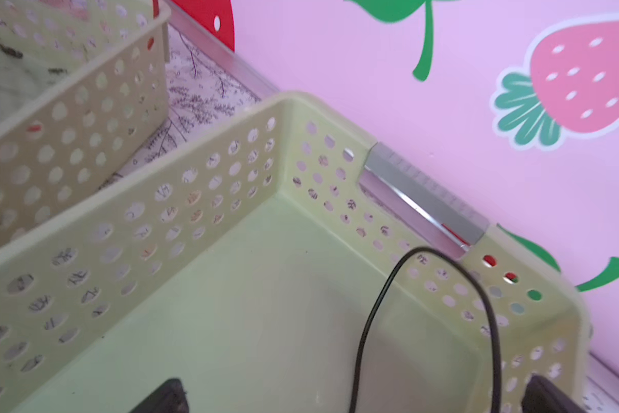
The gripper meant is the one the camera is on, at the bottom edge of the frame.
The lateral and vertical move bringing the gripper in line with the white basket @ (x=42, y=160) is 15.0 cm to the left and 2.9 cm up.
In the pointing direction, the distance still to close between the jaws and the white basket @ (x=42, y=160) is 9.8 cm.
